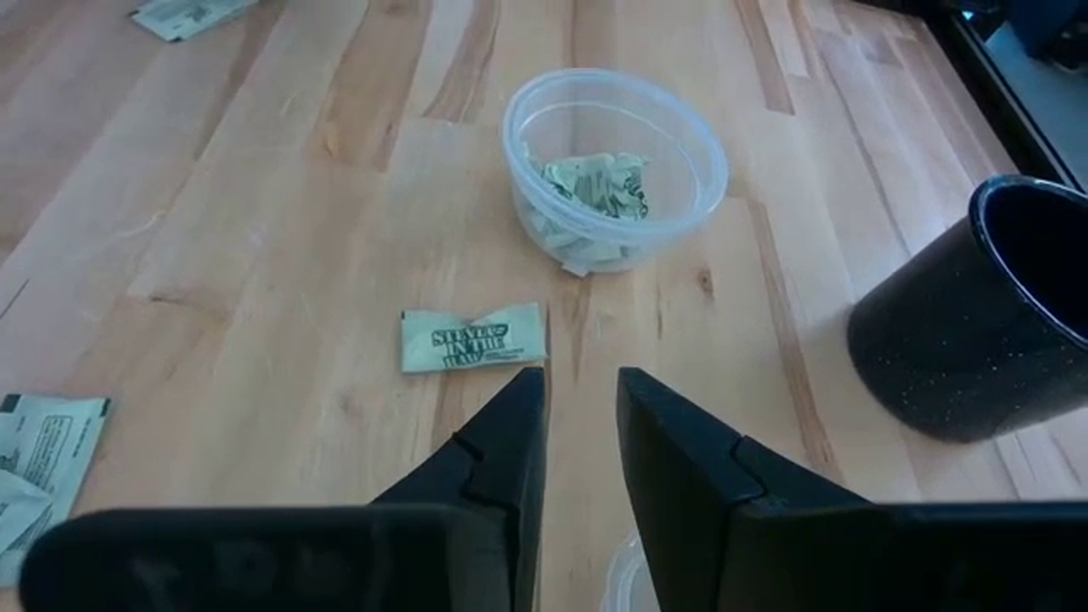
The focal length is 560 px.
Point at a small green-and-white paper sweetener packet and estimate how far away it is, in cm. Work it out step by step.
Position in the image: (447, 342)
Opposite edges: (401, 342), (544, 333)
Size in the image = √((544 − 401)² + (342 − 333)²) = 143 px
Physical size ≈ 6.2 cm
Distance = focal length × physical size / size in the image = 560 × 6.2 / 143 = 24.3 cm
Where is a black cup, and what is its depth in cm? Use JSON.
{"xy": [969, 328], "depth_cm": 22.1}
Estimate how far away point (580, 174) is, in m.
0.274
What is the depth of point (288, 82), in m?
0.305
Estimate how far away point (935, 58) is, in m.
0.491
